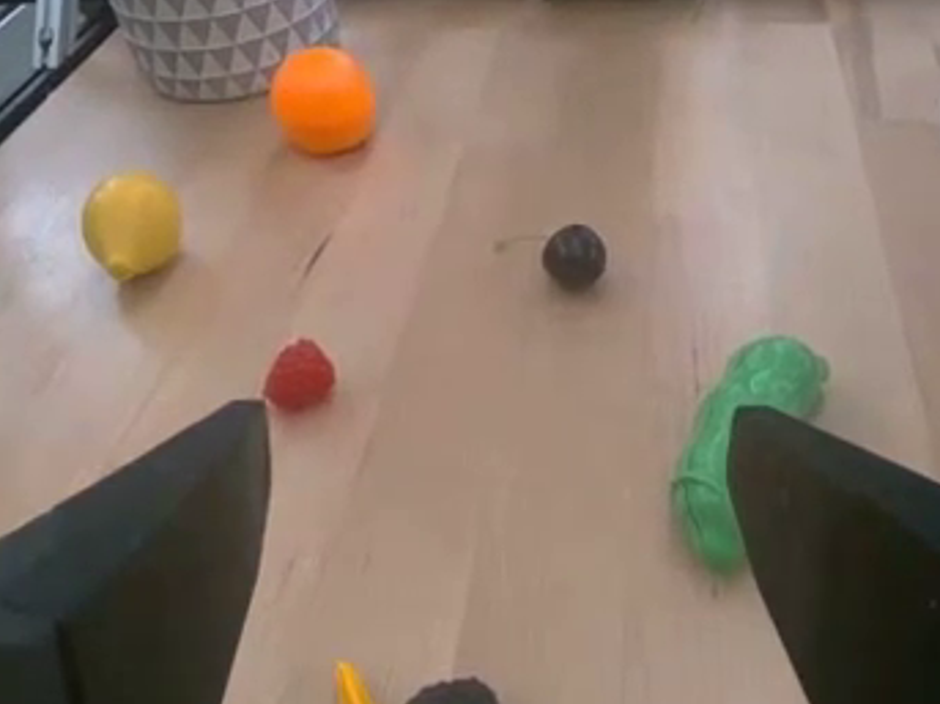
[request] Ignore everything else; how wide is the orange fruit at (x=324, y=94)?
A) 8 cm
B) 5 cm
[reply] B
